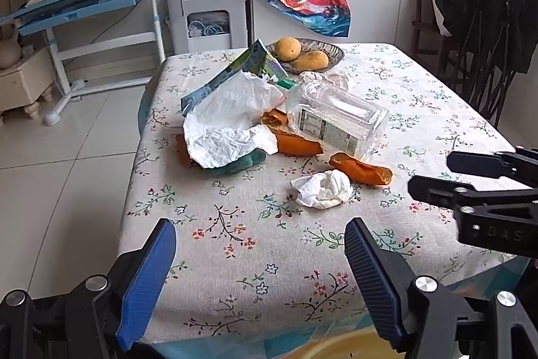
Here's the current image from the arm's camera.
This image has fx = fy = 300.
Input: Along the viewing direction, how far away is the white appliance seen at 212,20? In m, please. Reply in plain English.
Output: Along the camera's viewing axis, the white appliance seen at 212,20 is 1.319 m out.
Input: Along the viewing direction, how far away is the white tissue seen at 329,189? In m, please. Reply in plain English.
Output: Along the camera's viewing axis, the white tissue seen at 329,189 is 0.270 m out.
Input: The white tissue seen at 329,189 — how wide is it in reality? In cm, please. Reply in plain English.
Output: The real-world width of the white tissue seen at 329,189 is close to 3.3 cm.
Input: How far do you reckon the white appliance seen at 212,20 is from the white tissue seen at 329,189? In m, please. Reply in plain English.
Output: Measured in 3D, the distance from the white appliance seen at 212,20 to the white tissue seen at 329,189 is 1.251 m.
